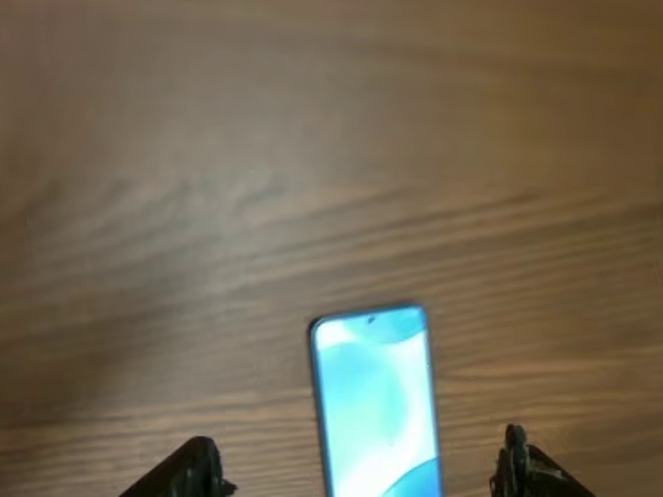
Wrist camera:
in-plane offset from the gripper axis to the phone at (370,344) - 1 mm to the right / 129 mm down
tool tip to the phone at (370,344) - 261 mm
